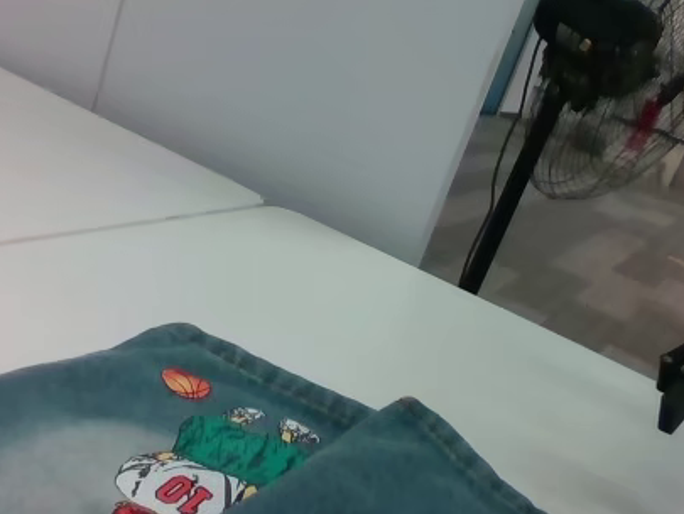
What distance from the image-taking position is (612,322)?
3.11 metres

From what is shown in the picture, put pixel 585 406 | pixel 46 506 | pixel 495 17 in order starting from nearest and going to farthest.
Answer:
pixel 46 506
pixel 585 406
pixel 495 17

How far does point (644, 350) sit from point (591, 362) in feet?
7.29

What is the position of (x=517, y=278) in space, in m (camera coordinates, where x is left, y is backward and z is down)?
(-0.551, -3.218, 0.066)

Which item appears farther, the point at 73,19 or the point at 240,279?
the point at 73,19

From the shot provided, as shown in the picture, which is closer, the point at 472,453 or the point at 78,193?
the point at 472,453

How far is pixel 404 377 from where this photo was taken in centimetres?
67.0

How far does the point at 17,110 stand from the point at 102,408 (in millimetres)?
564

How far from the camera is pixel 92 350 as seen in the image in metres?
0.56

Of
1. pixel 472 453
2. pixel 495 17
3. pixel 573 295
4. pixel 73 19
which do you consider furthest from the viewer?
pixel 573 295

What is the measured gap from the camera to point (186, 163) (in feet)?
3.30

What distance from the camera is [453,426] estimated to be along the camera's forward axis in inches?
24.41

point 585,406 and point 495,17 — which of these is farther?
point 495,17

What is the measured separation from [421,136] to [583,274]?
268.7 centimetres

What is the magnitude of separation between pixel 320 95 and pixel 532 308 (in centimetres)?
207.4

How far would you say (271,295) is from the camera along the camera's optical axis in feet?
2.41

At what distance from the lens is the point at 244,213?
0.91 meters

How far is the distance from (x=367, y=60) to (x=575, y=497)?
528 mm

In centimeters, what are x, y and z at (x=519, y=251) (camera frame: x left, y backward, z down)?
(-61.5, -355.8, -2.0)

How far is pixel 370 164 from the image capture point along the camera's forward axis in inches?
39.32

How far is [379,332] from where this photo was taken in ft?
2.42

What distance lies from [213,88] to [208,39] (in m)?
0.05

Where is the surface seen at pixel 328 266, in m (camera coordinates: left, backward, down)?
(0.011, -0.850, 0.008)
